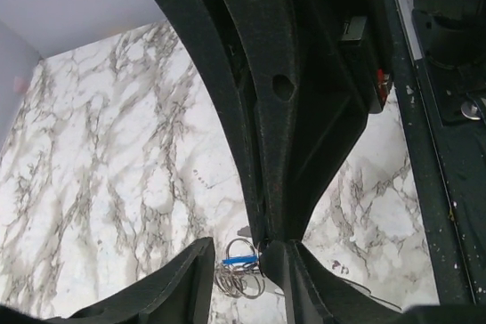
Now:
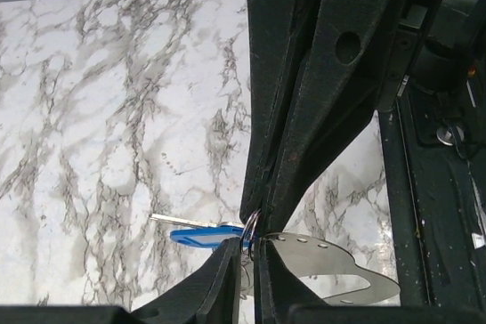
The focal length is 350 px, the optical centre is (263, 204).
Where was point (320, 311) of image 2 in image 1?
on the gripper
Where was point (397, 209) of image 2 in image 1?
[428, 194]
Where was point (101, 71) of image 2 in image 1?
[134, 103]
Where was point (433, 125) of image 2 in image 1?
[457, 100]
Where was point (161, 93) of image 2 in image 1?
[188, 114]
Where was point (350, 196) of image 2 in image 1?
[375, 187]
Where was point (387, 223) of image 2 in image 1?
[416, 210]
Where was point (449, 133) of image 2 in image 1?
[474, 107]
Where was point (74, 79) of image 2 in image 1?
[112, 114]
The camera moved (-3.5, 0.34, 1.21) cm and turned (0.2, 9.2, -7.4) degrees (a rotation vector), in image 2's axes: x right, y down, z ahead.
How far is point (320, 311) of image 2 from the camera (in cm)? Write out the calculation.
In image 1: it moves with the camera, so can't triangulate
Depth ≈ 3.5 cm
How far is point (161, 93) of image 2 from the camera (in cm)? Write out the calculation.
In image 1: (188, 114)
Lens distortion: small
With the camera's turn undone = (188, 114) rotated by (-0.2, -9.2, 7.4) degrees = (140, 98)
Disparity in x = 140 − 161 = -21 px
Pixels from centre = 140 − 263 = -123 px
Depth = (focal length × move right − pixels from centre × move ahead) ÷ disparity = (350 × (-3.5) − (-123) × 1.21) ÷ (-21) = (-1225 − (-148.83)) ÷ (-21) = -1076.17 ÷ (-21) = 51.2 cm
